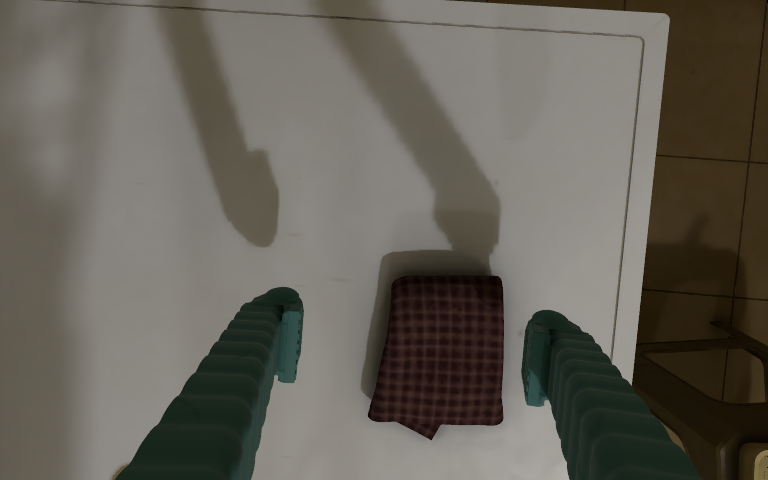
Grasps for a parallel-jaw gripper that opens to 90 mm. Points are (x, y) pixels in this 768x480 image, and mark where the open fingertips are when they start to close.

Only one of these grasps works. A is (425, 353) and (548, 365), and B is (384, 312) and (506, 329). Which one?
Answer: B

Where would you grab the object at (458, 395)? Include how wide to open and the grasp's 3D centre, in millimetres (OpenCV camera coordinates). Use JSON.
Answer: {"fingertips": [[383, 320], [505, 334]], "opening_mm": 90, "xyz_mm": [44, 64, 382]}

